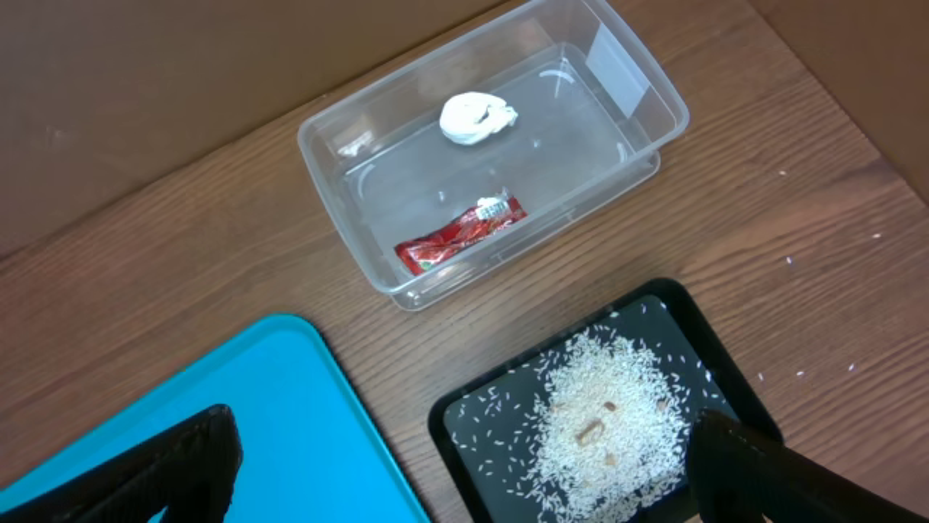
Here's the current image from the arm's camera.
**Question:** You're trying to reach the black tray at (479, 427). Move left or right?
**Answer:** Right.

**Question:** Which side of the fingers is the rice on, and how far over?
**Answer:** 142 millimeters to the right.

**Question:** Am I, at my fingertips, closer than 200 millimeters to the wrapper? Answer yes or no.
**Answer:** No.

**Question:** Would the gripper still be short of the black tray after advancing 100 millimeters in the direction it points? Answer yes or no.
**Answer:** Yes.

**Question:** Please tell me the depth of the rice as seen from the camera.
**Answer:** ~450 millimeters.

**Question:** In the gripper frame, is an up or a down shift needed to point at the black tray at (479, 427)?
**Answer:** Down.

